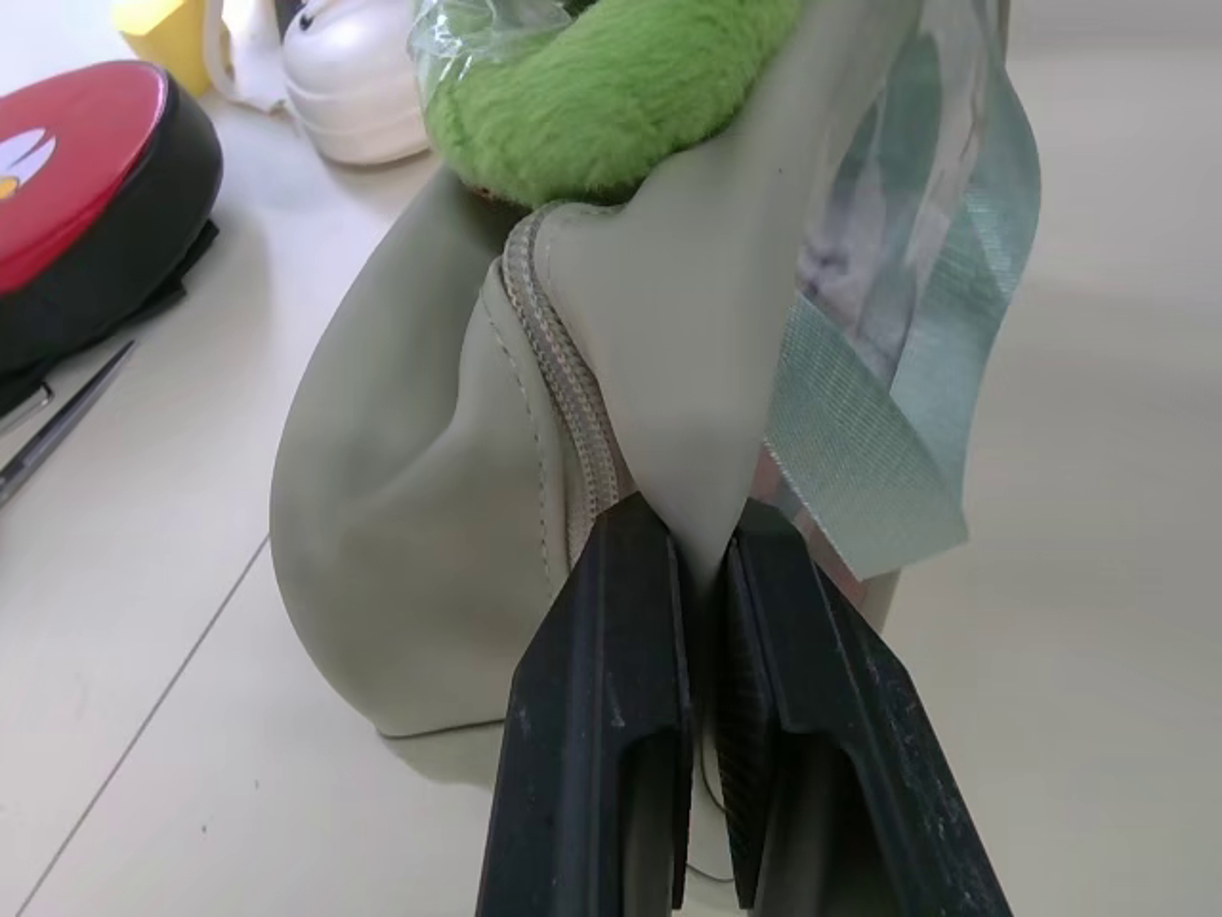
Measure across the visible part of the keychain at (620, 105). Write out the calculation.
Physical size ≈ 4.7 cm
Opposite edges: (421, 105), (741, 105)
Apparent size = 741 − 421 = 320 px
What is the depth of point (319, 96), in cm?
39.6
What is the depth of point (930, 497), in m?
0.128
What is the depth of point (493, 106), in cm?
10.2
